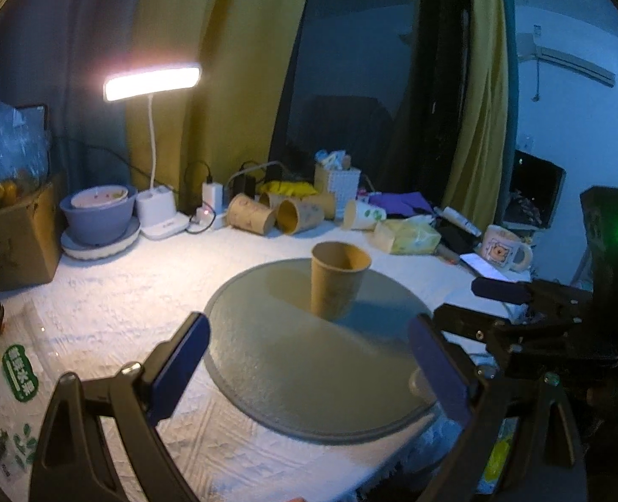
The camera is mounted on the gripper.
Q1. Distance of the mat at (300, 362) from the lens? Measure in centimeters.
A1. 25.4 centimeters

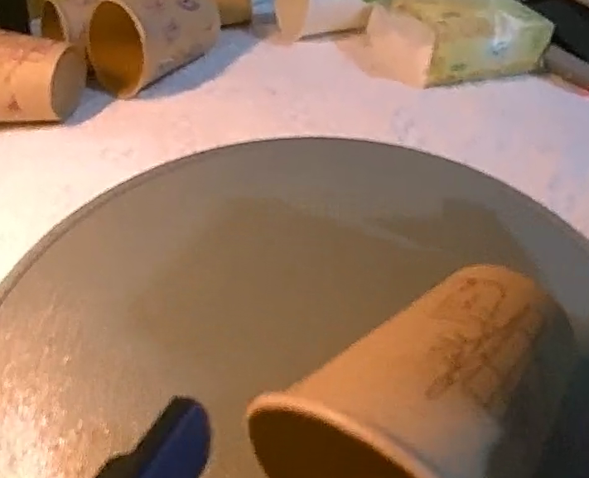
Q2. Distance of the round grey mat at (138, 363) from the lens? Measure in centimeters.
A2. 18.4 centimeters

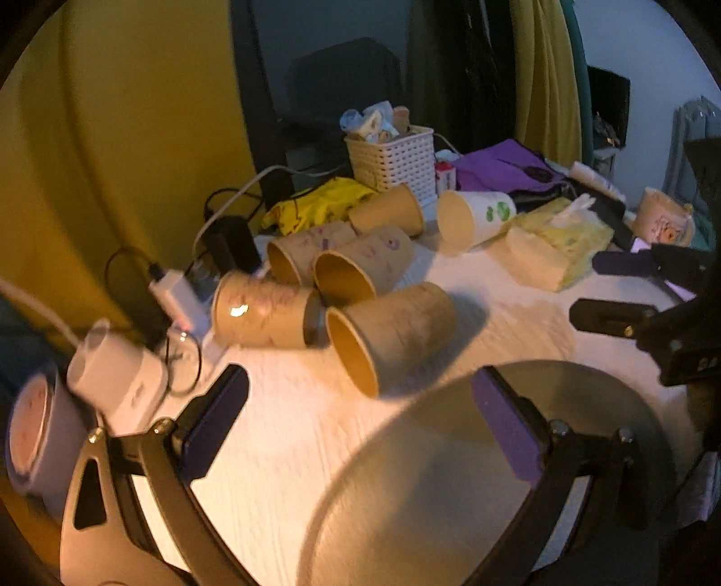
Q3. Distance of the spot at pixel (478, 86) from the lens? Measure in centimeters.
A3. 66.9 centimeters

